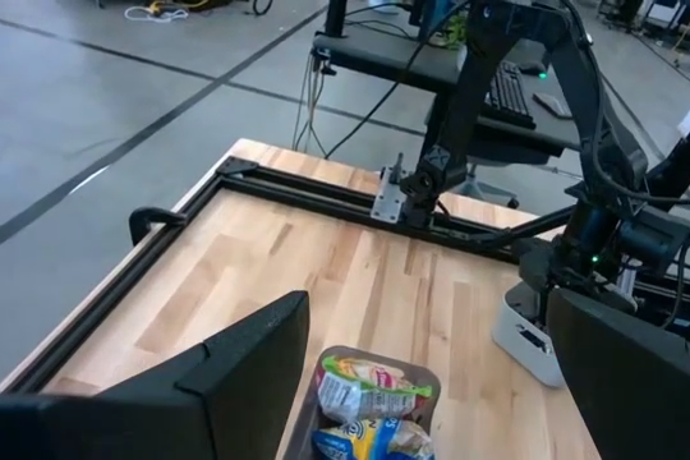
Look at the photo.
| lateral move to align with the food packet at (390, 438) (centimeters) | 1.3 left |
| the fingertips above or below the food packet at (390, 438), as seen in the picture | above |
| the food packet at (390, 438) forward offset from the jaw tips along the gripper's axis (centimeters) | 19.6 |
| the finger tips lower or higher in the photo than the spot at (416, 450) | higher |
